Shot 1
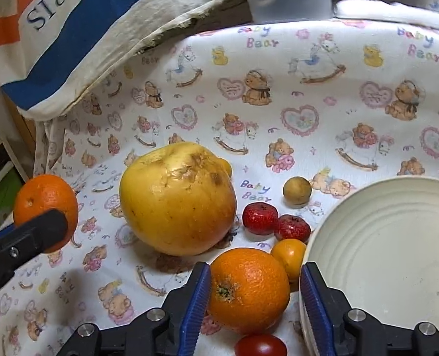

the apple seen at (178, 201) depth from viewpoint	15.1 cm
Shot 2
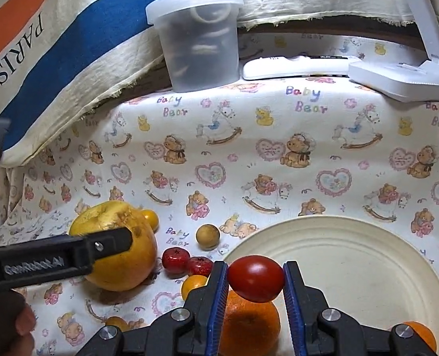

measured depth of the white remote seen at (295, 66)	23.1 cm
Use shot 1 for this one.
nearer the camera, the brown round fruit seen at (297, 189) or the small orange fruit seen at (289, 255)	the small orange fruit
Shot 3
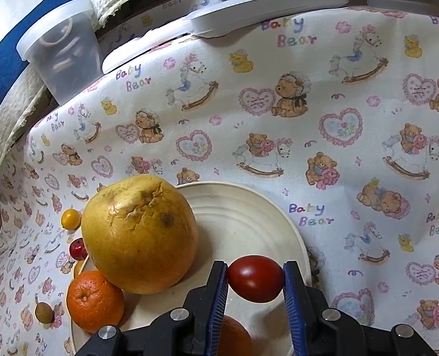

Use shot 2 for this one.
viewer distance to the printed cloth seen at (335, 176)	22.3 cm
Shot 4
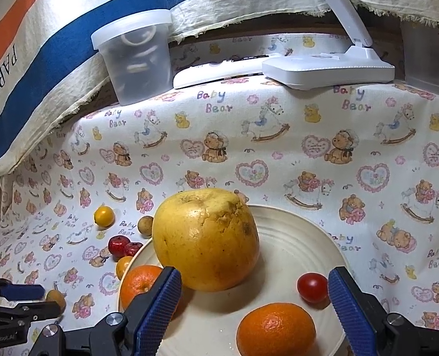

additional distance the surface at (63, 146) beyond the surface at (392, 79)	14.0 cm
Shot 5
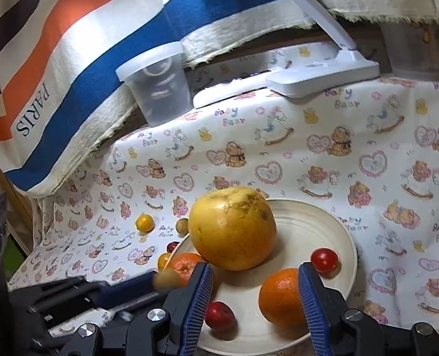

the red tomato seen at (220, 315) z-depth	18.3 cm
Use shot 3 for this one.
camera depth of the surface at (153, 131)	22.9 cm
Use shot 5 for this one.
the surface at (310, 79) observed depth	22.5 cm
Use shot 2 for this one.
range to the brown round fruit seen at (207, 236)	24.0 cm
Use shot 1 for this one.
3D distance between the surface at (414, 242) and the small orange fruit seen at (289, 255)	9.9 cm
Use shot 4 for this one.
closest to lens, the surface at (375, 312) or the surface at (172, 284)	the surface at (375, 312)
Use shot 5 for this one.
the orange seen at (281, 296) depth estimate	15.4 cm
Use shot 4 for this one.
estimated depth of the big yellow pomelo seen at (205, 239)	16.4 cm
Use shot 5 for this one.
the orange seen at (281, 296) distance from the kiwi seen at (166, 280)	8.9 cm
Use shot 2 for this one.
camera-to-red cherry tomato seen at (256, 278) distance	10.2 cm
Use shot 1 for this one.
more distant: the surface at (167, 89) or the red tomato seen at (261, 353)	the surface at (167, 89)
